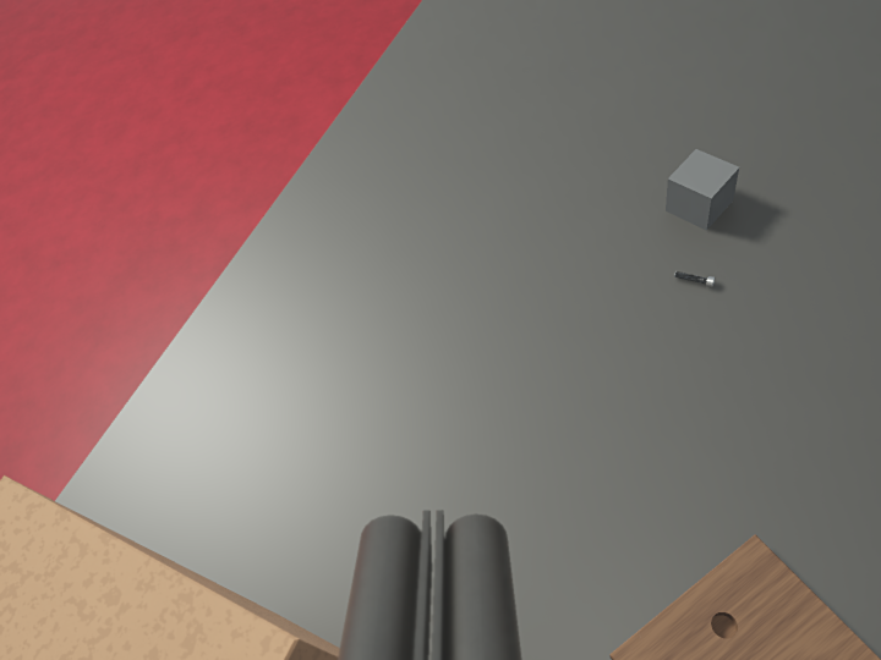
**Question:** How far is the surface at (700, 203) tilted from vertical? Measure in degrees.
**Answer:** 0 degrees

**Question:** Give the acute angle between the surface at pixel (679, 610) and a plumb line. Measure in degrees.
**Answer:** 90 degrees

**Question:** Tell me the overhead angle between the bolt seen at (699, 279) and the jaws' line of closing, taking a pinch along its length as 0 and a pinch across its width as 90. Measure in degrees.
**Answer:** 25 degrees

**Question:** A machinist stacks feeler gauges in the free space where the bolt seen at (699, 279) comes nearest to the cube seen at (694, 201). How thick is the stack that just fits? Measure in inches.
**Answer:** 1.7 inches

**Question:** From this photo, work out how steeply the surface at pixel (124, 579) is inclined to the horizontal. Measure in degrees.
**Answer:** 0 degrees

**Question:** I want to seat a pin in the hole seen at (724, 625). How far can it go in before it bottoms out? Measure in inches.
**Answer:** 0.3 inches

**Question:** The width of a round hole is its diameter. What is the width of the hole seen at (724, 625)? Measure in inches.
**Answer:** 0.5 inches

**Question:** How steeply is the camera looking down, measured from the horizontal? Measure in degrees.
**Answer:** 55 degrees

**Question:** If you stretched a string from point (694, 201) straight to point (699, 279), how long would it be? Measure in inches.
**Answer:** 2.3 inches

